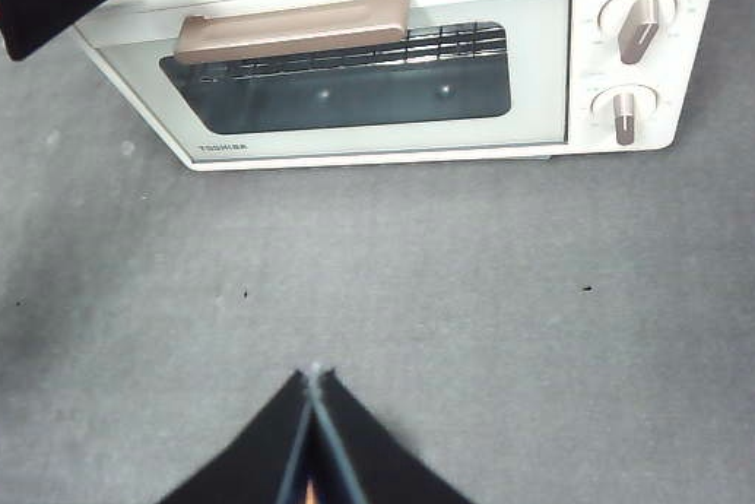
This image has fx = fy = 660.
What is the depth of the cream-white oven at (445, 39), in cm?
38.6
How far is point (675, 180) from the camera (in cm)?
45.8
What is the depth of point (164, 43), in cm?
41.5
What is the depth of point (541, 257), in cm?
46.2
